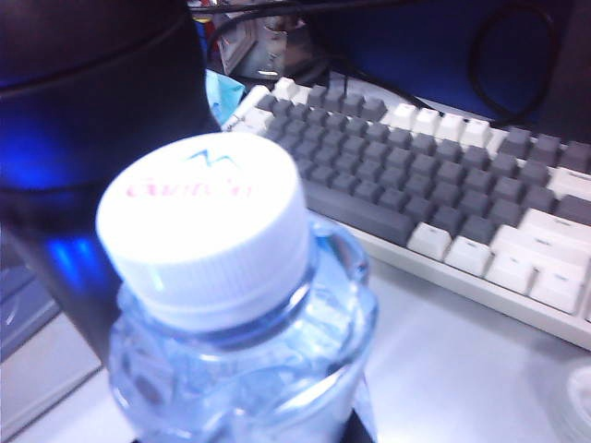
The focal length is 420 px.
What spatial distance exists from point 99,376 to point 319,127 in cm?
25.3

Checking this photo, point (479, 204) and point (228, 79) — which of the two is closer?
point (479, 204)

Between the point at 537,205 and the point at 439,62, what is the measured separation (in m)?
0.21

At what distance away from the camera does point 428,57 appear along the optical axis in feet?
1.39

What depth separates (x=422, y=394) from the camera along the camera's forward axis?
0.753ft

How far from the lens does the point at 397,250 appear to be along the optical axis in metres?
0.28

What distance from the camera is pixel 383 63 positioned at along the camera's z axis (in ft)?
1.54

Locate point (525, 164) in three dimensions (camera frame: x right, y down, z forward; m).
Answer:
(0.160, -0.039, 0.300)

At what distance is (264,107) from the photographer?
0.41m

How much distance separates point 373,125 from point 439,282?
15.6cm

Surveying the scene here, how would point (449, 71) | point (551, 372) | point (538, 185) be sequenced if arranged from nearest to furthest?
point (551, 372) → point (538, 185) → point (449, 71)

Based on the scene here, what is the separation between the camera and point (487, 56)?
380 millimetres

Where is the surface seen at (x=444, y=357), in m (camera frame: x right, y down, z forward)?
(0.083, 0.079, 0.243)

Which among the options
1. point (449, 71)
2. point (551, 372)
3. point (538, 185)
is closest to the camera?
point (551, 372)

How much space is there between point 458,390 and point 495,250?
3.32 inches

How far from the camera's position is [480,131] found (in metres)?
0.33

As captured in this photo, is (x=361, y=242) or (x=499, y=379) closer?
(x=499, y=379)

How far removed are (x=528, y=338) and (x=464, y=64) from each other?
269 mm

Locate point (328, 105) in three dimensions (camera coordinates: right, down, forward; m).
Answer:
(0.026, -0.109, 0.400)

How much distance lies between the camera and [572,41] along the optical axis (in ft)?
0.93

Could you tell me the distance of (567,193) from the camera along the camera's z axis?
0.28 m

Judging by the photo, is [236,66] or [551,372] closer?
[551,372]

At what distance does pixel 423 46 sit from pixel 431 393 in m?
0.33
